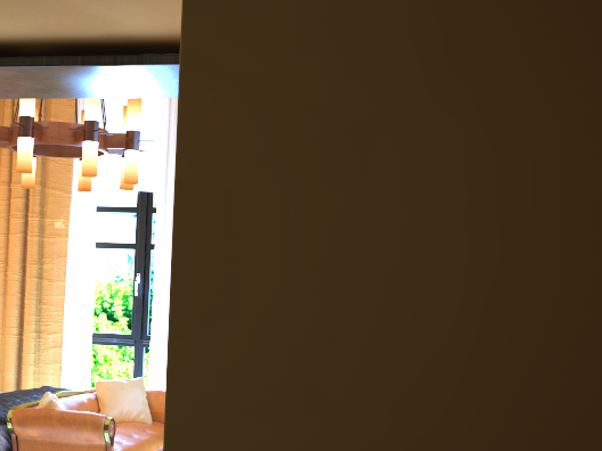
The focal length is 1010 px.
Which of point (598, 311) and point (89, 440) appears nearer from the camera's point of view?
point (598, 311)

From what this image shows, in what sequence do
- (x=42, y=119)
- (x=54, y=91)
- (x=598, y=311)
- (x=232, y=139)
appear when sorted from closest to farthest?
(x=598, y=311)
(x=232, y=139)
(x=54, y=91)
(x=42, y=119)

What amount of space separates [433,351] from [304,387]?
373 millimetres

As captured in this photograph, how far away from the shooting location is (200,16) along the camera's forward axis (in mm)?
2991

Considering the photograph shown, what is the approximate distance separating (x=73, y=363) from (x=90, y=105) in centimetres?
282

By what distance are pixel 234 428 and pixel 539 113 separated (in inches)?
48.0

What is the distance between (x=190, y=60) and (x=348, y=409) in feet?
3.64

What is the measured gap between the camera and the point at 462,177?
284 cm

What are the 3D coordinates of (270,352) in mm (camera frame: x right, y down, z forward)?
(-87, 364, 2884)

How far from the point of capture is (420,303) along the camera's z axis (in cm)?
283

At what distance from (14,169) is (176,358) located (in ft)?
17.8

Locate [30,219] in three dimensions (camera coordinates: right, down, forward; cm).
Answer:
(-215, -5, 788)

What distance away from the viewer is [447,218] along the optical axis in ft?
9.32

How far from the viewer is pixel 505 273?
9.21ft

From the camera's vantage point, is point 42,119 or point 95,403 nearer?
point 95,403

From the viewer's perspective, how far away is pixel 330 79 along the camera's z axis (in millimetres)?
2920

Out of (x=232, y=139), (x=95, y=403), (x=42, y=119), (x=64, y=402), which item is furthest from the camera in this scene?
(x=42, y=119)

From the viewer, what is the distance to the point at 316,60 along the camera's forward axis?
115 inches

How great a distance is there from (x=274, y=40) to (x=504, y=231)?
85cm

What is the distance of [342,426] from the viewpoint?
9.31 feet

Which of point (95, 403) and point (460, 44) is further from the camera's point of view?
point (95, 403)

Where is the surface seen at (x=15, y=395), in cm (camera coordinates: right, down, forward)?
(-180, 107, 621)

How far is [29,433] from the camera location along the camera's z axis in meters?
5.53
